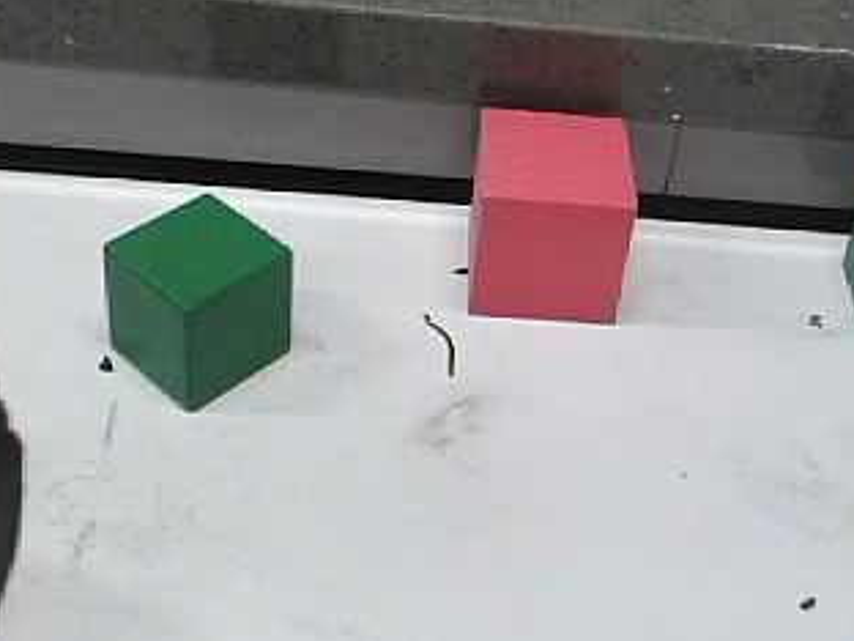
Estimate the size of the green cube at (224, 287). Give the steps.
Physical size ~ 7.5 cm
Opposite edges: (112, 344), (291, 255)
Apparent size = sqrt((291 - 112)**2 + (344 - 255)**2) = 200 px
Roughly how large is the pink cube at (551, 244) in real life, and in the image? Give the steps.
Physical size ~ 7.9 cm
Opposite edges: (546, 316), (561, 116)
Apparent size = sqrt((561 - 546)**2 + (316 - 116)**2) = 201 px
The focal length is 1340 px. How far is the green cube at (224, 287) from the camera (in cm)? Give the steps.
Depth = focal length * physical size / apparent size = 1340 * 7.5 / 200 = 50.2 cm
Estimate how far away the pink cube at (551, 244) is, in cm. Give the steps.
Depth = focal length * physical size / apparent size = 1340 * 7.9 / 201 = 52.7 cm
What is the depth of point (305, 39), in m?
0.54
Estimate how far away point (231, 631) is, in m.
0.41
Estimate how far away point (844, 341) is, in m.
0.54
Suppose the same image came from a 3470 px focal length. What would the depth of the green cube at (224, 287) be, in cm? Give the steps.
Depth = focal length * physical size / apparent size = 3470 * 7.5 / 200 = 130.1 cm
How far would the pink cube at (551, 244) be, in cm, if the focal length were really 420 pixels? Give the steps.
Depth = focal length * physical size / apparent size = 420 * 7.9 / 201 = 16.5 cm
